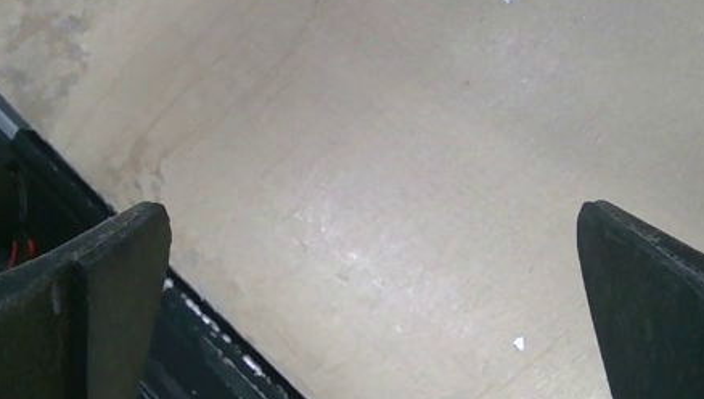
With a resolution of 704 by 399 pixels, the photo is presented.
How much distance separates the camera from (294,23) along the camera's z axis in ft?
1.279

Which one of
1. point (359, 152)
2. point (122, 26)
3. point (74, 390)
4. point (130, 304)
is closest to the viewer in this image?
point (74, 390)

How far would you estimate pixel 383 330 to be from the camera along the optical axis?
361 millimetres

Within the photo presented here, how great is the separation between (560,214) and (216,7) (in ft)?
0.777

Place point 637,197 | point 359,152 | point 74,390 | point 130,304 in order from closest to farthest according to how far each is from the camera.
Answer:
point 74,390 < point 130,304 < point 637,197 < point 359,152

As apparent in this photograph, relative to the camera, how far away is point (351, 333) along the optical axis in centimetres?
36.9

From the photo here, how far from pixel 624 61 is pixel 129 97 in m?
0.299

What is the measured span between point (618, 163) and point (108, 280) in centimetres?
25.0

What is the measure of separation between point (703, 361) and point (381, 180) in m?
0.273

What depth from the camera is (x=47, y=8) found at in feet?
1.594

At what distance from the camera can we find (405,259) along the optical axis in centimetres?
35.6

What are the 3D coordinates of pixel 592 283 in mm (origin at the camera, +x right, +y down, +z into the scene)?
(49, 17, 143)

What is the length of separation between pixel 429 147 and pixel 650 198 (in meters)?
0.107

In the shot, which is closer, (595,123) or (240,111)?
(595,123)

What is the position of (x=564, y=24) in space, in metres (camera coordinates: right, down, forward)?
(0.101, -0.082, 0.320)

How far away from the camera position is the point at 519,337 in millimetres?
328

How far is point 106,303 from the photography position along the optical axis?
0.119 meters

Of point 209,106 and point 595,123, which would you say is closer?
point 595,123

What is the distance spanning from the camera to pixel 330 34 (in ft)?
1.244

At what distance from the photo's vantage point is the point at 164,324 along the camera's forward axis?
42.1cm

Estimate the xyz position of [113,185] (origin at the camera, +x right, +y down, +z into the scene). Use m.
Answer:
(-0.151, -0.009, 0.451)

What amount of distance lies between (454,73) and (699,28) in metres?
0.114
